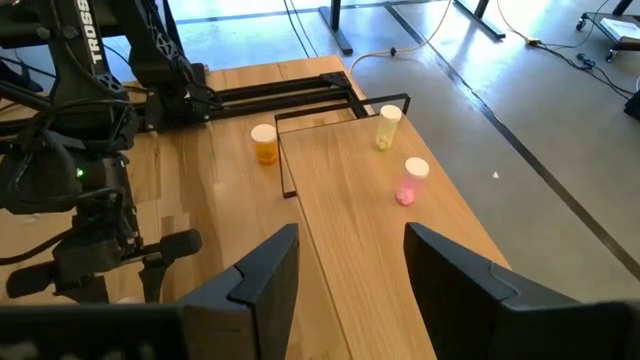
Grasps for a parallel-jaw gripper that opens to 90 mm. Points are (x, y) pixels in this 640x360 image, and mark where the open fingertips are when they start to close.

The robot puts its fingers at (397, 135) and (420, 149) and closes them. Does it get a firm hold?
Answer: No

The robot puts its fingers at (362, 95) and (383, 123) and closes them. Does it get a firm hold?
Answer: No

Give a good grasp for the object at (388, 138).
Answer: [[375, 113], [399, 146]]

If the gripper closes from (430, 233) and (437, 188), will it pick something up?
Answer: No

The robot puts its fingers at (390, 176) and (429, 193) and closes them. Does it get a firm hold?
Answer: Yes

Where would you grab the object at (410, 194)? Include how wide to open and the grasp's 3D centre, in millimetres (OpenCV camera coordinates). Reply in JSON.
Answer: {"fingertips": [[391, 176], [429, 191]], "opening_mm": 47, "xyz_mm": [96, 3, 377]}

